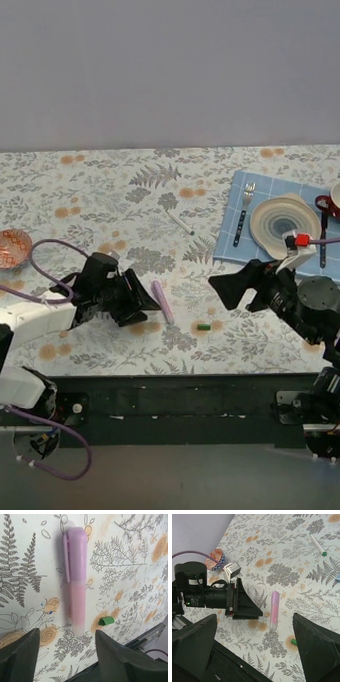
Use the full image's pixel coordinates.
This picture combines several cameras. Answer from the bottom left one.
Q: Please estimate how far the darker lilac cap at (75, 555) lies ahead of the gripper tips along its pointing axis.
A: Around 4.3 centimetres forward.
